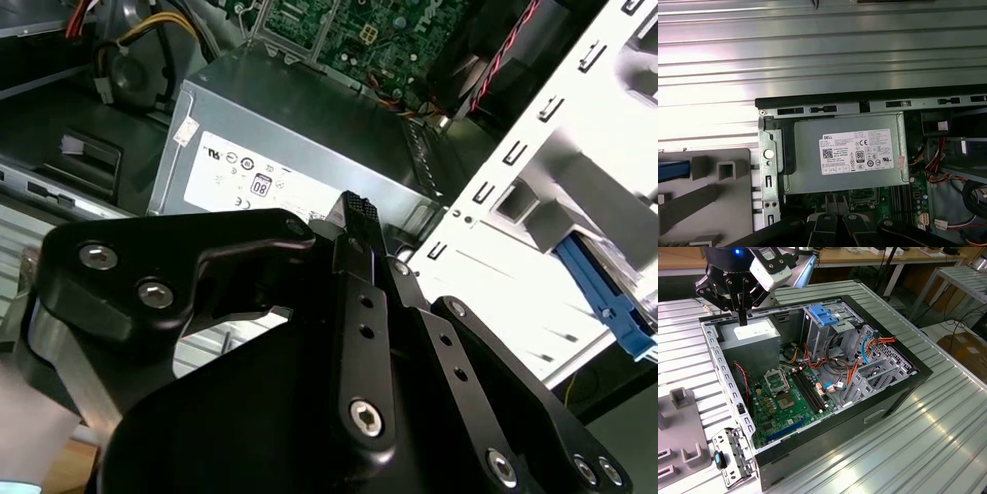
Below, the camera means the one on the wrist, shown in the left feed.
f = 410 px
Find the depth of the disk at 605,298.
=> 290 millimetres
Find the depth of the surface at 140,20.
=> 304 millimetres
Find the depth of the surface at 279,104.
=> 215 millimetres
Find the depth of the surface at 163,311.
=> 70 millimetres
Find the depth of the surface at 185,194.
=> 215 millimetres
